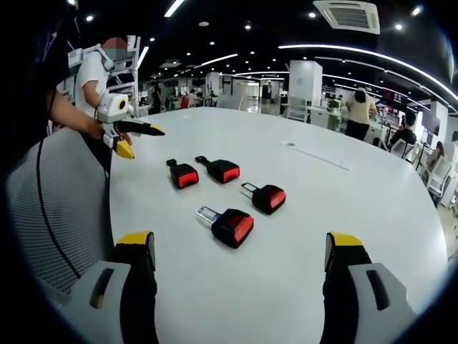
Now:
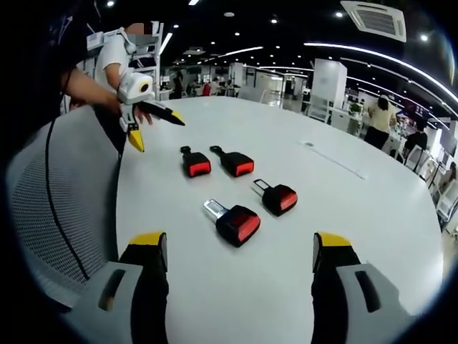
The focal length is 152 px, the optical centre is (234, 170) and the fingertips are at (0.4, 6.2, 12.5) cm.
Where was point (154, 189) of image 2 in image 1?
[145, 203]
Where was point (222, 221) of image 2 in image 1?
[217, 225]
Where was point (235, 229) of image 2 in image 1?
[231, 231]
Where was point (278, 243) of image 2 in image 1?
[274, 239]
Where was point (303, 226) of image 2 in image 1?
[296, 221]
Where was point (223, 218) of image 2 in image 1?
[217, 222]
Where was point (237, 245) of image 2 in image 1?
[234, 246]
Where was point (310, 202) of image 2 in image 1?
[299, 198]
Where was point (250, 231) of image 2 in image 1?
[245, 231]
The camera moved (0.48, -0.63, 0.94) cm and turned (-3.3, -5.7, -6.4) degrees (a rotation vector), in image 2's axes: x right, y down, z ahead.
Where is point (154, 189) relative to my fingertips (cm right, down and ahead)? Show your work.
Match in image 1: (145, 203)
Lens distortion: too large to triangulate
Depth ≈ 27.7 cm
Right of the camera ≈ -16.2 cm
Down from the camera ≈ 3.9 cm
From the fingertips = (right, down, depth) - fingertips = (-16.2, 3.9, 27.7) - (0.4, 6.2, 12.5) = (-16.6, -2.3, 15.2) cm
Between the fingers? no
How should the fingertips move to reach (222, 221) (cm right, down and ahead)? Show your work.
Match in image 1: (217, 225)
Lens distortion: small
Corrected for the turn = (217, 225) rotated by (3.3, 5.7, 6.4) degrees = (227, 214)
Disparity in y = 214 - 221 = -7 px, too small to triangulate
Depth ≈ 19.9 cm
Right of the camera ≈ -1.5 cm
Down from the camera ≈ 6.9 cm
From the fingertips = (right, down, depth) - fingertips = (-1.5, 6.9, 19.9) - (0.4, 6.2, 12.5) = (-1.9, 0.7, 7.4) cm
Between the fingers? no
